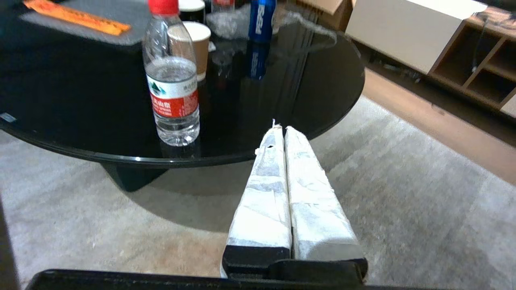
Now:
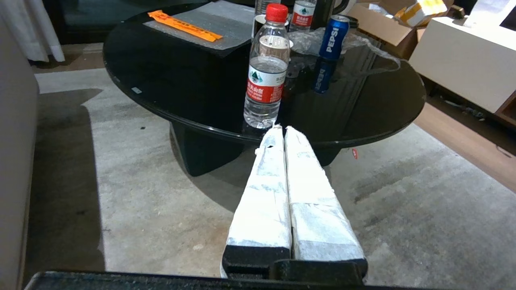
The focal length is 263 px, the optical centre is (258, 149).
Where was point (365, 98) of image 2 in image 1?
[302, 84]
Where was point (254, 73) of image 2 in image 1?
[153, 84]
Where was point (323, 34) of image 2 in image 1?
[249, 13]
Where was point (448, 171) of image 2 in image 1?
[394, 138]
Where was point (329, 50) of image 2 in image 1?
[258, 31]
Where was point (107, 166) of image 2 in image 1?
[19, 200]
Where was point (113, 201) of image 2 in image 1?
[31, 243]
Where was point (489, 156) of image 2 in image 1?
[427, 115]
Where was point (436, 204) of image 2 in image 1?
[386, 173]
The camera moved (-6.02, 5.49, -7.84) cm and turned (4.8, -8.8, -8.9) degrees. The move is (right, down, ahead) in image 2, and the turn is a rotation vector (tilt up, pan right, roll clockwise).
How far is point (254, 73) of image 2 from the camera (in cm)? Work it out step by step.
Match in image 1: (153, 84)
Lens distortion: small
Without the rotation = (153, 84) rotated by (-4.8, 8.8, 8.9) degrees = (208, 98)
Shift in x = 208 - 254 = -46 px
Pixels from centre = 208 - 258 = -50 px
Depth = (focal length * move right - pixels from centre * move ahead) / shift = (263 * (-6.02) - (-50) * (-7.84)) / (-46) = (-1583.26 - 392) / (-46) = -1975.26 / (-46) = 42.9 cm
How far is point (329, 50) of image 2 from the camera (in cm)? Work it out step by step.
Match in image 1: (258, 31)
Lens distortion: small
Without the rotation = (258, 31) rotated by (-4.8, 8.8, 8.9) degrees = (314, 59)
Shift in x = 314 - 329 = -15 px
Pixels from centre = 314 - 258 = 56 px
Depth = (focal length * move right - pixels from centre * move ahead) / shift = (263 * (-6.02) - 56 * (-7.84)) / (-15) = (-1583.26 - (-439.04)) / (-15) = -1144.22 / (-15) = 76.3 cm
